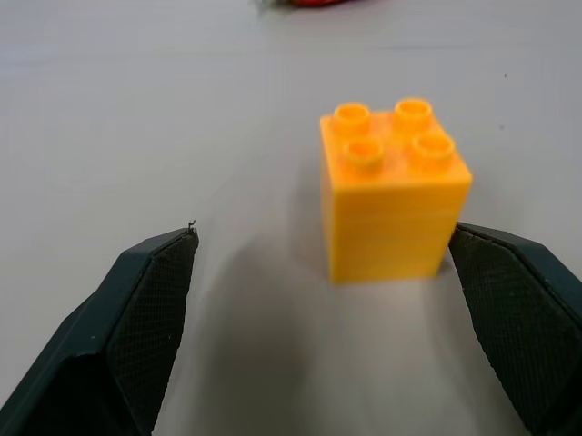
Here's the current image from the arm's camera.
**Question:** The point at <269, 356> or the point at <160, 369>, farther from camera?
**Answer:** The point at <269, 356> is the more distant one.

**Question:** The point at <508, 262> or the point at <357, 252>, farther from camera?
**Answer:** The point at <357, 252> is the more distant one.

**Question:** The orange-yellow cube at <392, 191> or the point at <367, 292>, farther from camera?
**Answer:** The point at <367, 292> is the more distant one.

